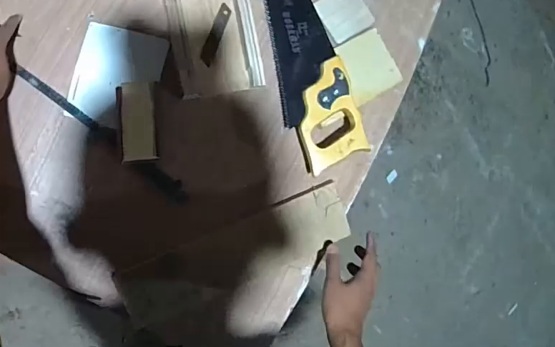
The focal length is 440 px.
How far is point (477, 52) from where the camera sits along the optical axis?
5.710 feet

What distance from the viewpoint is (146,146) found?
1.762 ft

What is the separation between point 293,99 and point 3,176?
16.24 inches

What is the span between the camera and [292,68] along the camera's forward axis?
0.611 m

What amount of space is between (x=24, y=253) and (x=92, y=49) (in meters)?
0.297

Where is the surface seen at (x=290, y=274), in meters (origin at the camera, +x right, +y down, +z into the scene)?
(0.022, 0.148, 0.640)

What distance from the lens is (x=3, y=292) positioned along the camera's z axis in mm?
1150

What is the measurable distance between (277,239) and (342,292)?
0.122 m

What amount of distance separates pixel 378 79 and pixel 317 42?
0.110 meters

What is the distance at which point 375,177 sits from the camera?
5.269 feet

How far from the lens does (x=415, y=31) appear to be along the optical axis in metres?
0.697

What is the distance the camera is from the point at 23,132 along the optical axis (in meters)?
0.514

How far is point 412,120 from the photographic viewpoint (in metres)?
1.596

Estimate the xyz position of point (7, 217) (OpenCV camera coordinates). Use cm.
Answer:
(-36.4, 5.5, 51.5)

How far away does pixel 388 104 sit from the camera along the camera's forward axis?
2.258 ft

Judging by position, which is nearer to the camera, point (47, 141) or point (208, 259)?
point (47, 141)

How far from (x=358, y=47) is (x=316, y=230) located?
276mm

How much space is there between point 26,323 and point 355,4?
51.15 inches

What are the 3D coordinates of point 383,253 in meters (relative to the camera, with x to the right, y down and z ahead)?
(0.418, 0.296, 1.656)
